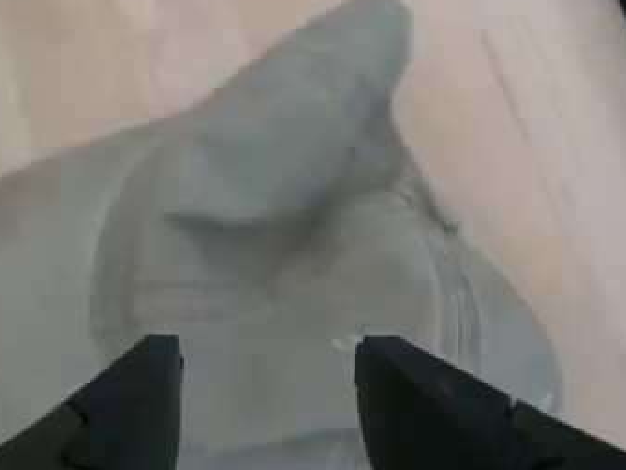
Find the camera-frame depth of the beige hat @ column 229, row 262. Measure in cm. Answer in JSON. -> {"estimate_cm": 19.5}
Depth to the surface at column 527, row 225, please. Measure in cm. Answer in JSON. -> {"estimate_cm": 24.8}
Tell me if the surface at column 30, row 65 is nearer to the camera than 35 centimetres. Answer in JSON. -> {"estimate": true}
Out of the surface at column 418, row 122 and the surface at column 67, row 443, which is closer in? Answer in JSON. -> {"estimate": "surface at column 67, row 443"}
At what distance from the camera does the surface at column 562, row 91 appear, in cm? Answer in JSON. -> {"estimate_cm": 26.7}
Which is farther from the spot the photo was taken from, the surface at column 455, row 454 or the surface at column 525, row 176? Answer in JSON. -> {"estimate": "surface at column 525, row 176"}
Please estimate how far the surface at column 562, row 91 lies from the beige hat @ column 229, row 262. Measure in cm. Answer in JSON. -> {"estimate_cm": 16.3}
